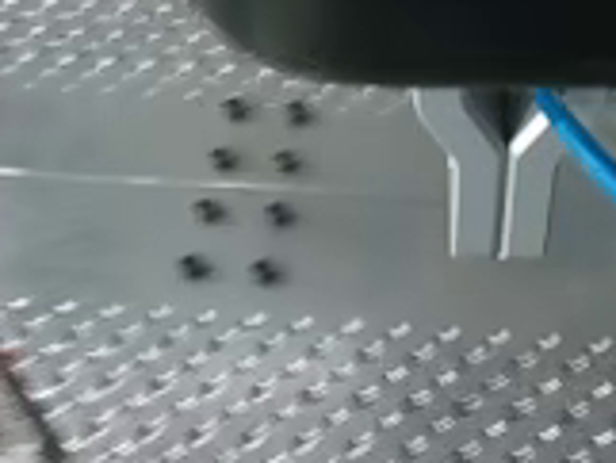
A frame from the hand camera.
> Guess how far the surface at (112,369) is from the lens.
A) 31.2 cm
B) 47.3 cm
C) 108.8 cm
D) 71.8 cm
B) 47.3 cm
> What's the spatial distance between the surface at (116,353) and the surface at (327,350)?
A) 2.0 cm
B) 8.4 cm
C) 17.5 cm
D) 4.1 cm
B) 8.4 cm
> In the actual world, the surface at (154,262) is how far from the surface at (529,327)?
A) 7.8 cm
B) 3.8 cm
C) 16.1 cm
C) 16.1 cm
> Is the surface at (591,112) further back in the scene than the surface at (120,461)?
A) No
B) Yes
B) Yes
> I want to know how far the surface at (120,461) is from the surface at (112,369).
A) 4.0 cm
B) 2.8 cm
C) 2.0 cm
A) 4.0 cm
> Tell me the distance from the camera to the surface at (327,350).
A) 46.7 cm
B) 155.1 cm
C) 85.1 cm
A) 46.7 cm
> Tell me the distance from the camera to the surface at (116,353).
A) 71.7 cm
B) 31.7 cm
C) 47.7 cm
C) 47.7 cm
